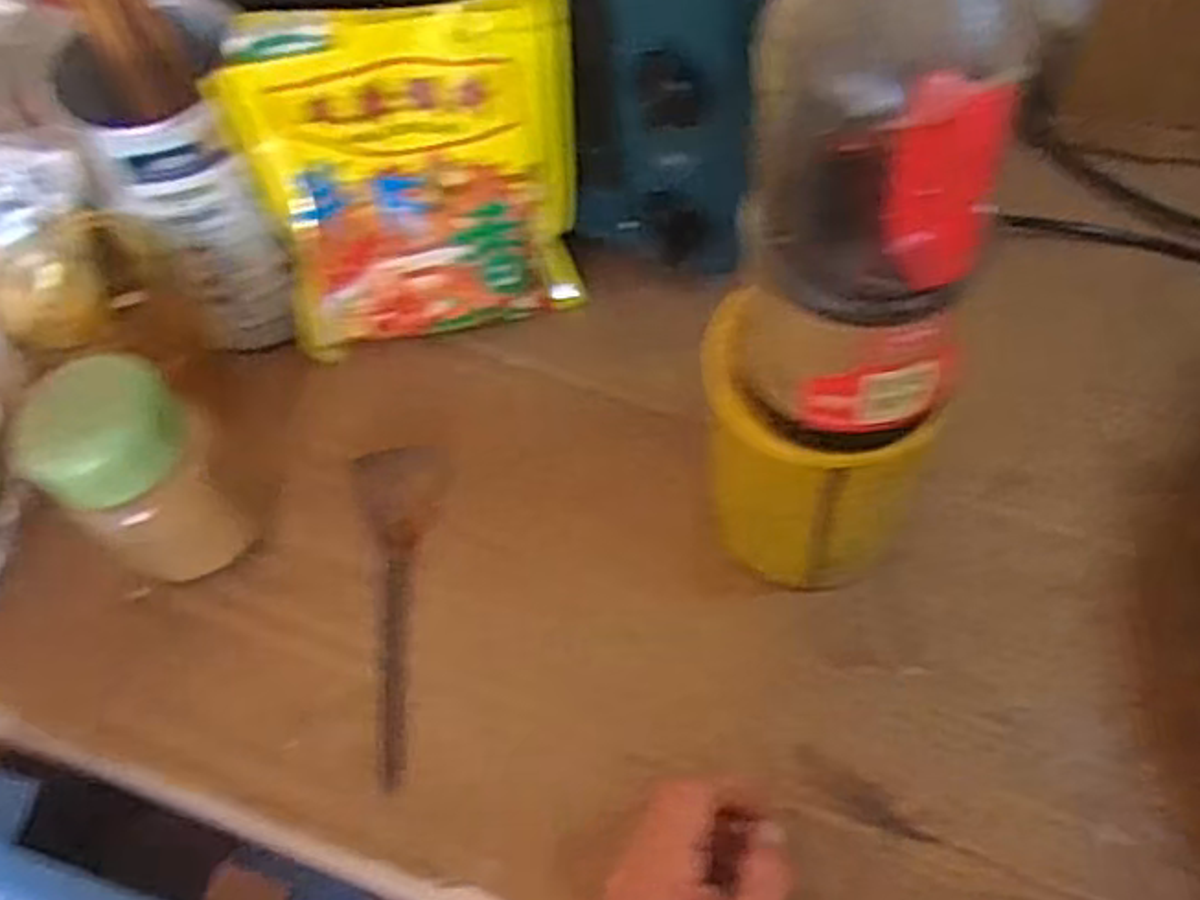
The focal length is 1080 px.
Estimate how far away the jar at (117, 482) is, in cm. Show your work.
Endpoints: (42, 375), (231, 565)
Physical size: about 12.9 cm
Size in the image = sqrt((231 - 42)^2 + (565 - 375)^2) = 268 px
Distance from the camera = focal length * physical size / size in the image = 1080 * 12.9 / 268 = 52.0 cm
